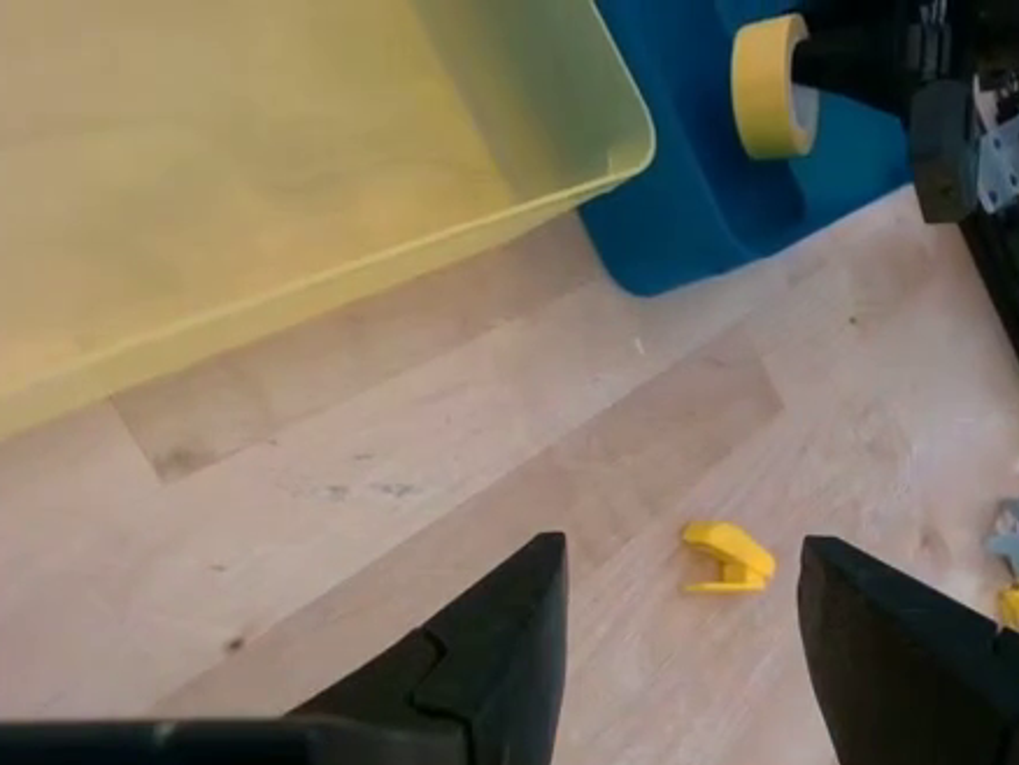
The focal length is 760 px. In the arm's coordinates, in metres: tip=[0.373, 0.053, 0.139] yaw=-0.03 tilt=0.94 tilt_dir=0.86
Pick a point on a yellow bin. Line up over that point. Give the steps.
Yellow bin: at (166, 170)
Where the gripper would land: (313, 619)
Gap right in the picture ≈ -0.059 m
Gap up in the picture ≈ 0.122 m
Picture right, in the arm's axes = (cos(yaw), sin(yaw)) = (cos(-0.03), sin(-0.03)) = (1.000, -0.030)
Picture up, in the arm's axes = (-sin(yaw), cos(yaw)) = (0.030, 1.000)
Move = gap right · picture right + gap up · picture up = -0.059 · (1.000, -0.030) + 0.122 · (0.030, 1.000) = (-0.055, 0.124) m
Target = tip + move = (0.373, 0.053) + (-0.055, 0.124) = (0.318, 0.177) m
Distance to move = √((-0.055)² + 0.124²) = 0.136 m
Lined up before moving (within 0.02 m)? 0.136 ≥ 0.02, so no
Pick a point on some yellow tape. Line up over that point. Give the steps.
Yellow tape: at (775, 105)
Where the gripper would land: (313, 619)
Gap right in the picture ≈ 0.158 m
Gap up in the picture ≈ 0.230 m
Picture right, in the arm's axes = (cos(yaw), sin(yaw)) = (cos(-0.03), sin(-0.03)) = (1.000, -0.030)
Picture up, in the arm's axes = (-sin(yaw), cos(yaw)) = (0.030, 1.000)
Move = gap right · picture right + gap up · picture up = 0.158 · (1.000, -0.030) + 0.230 · (0.030, 1.000) = (0.165, 0.225) m
Target = tip + move = (0.373, 0.053) + (0.165, 0.225) = (0.538, 0.278) m
Distance to move = √(0.165² + 0.225²) = 0.279 m
Lined up before moving (within 0.02 m)? 0.279 ≥ 0.02, so no
